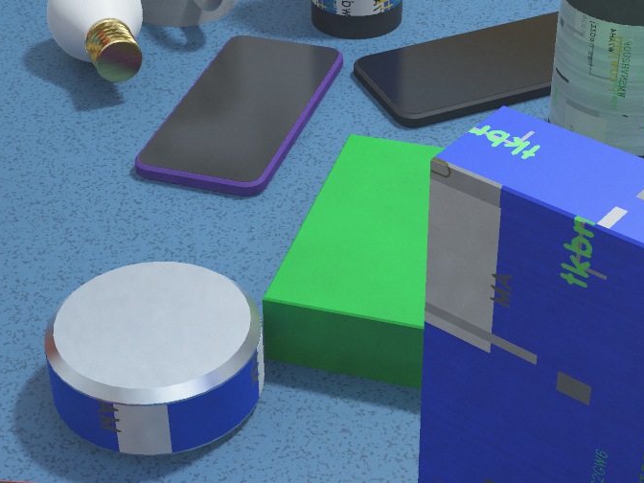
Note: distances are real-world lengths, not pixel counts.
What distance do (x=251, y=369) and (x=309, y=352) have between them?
38 mm

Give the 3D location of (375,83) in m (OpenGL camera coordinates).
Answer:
(0.028, 0.083, -0.738)

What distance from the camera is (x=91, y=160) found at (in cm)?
69.8

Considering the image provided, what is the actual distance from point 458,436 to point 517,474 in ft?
0.071

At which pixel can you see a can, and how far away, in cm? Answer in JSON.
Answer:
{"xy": [155, 358], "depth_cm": 52.4}

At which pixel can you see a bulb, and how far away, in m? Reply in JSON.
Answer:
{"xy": [100, 34], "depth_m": 0.726}

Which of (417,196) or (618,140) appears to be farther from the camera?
(618,140)

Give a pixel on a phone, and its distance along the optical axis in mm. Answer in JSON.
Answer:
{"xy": [463, 72], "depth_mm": 746}

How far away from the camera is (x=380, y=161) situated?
633 millimetres

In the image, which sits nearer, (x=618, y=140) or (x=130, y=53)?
(x=618, y=140)

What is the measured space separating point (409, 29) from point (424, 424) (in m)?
0.406

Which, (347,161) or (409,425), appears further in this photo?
(347,161)

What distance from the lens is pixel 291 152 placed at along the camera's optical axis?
0.701 meters

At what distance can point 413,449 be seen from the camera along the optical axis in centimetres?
53.3

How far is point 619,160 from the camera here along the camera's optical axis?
37.8cm

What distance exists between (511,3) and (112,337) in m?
0.392

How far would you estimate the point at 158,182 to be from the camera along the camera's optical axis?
2.234 ft

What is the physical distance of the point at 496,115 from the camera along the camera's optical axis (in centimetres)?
39.7

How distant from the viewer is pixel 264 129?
703 millimetres

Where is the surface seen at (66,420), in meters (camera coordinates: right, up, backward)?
(-0.099, -0.069, -0.537)
